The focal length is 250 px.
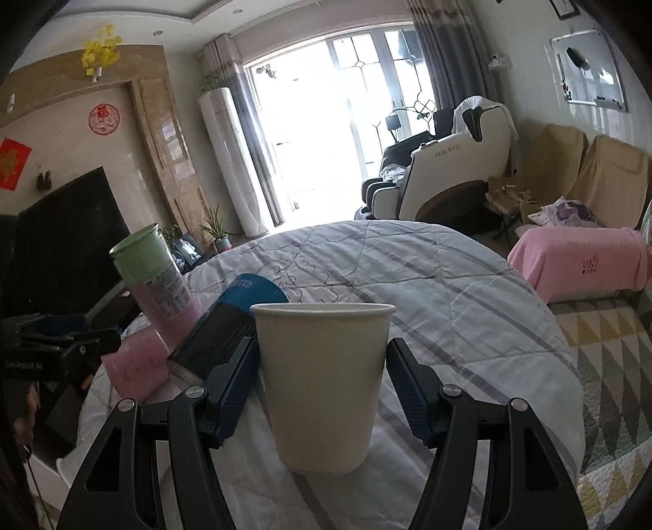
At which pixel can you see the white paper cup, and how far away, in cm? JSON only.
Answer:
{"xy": [324, 383], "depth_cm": 9.2}

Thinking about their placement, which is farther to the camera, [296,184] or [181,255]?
[296,184]

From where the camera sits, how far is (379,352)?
3.98 inches

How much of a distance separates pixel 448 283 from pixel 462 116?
1.72 m

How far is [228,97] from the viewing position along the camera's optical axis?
77.28 inches

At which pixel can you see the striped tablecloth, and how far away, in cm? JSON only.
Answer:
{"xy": [448, 285], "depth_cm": 22.4}

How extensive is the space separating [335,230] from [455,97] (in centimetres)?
236.2

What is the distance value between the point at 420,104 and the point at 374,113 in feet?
1.69

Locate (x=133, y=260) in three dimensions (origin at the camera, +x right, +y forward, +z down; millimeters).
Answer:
(-190, 202, -19)

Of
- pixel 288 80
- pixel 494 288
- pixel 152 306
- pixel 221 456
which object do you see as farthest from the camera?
pixel 288 80

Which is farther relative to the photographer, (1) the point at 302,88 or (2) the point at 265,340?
(1) the point at 302,88

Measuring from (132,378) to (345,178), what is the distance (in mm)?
3195

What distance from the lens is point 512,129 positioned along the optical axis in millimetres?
1190

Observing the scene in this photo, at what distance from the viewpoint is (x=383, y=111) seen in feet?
7.12

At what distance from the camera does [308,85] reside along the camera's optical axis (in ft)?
7.96

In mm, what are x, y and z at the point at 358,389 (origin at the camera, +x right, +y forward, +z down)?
(15, 95, 45)

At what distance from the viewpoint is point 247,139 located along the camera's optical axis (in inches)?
92.98

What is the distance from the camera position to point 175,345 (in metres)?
0.26

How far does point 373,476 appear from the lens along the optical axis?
106 millimetres
